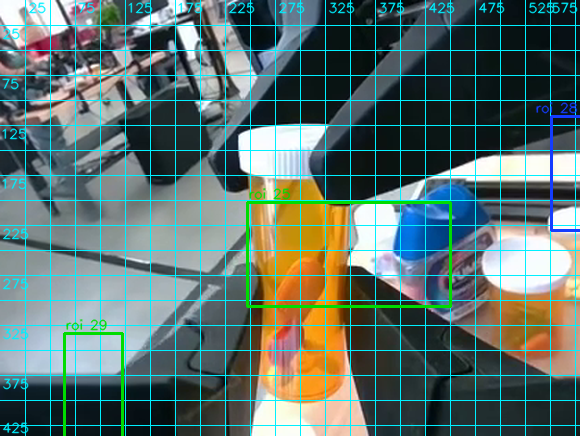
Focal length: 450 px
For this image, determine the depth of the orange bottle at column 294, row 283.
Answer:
Close to 0.10 m.
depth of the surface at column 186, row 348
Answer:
It's roughly 0.07 m from the lens.
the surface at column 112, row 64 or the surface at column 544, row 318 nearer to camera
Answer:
That's the surface at column 544, row 318.
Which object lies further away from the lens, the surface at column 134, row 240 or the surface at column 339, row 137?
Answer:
The surface at column 134, row 240.
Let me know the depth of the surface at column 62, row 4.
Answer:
3.96 m.
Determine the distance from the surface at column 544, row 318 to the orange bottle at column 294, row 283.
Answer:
I'd say 0.23 m.
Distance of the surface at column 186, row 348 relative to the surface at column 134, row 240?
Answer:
Estimated: 2.83 m.
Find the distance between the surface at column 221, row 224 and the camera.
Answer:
2.59 m from the camera.
